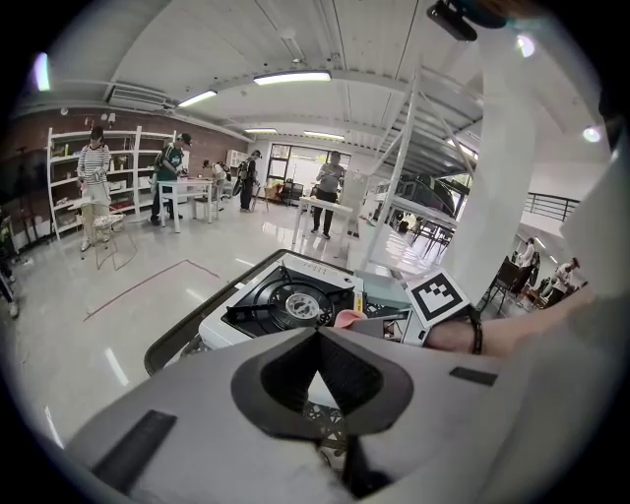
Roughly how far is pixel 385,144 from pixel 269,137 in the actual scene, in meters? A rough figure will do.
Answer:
4.5 m
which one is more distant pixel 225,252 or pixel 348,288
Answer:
pixel 225,252
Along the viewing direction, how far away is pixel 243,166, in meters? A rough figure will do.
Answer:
3.3 m
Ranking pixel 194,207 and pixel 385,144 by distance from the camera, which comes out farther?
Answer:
pixel 194,207
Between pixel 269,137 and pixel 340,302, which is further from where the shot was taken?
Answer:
pixel 269,137
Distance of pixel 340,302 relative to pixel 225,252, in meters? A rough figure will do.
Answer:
1.9 m
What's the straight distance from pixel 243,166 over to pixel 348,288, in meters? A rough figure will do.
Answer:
4.1 m
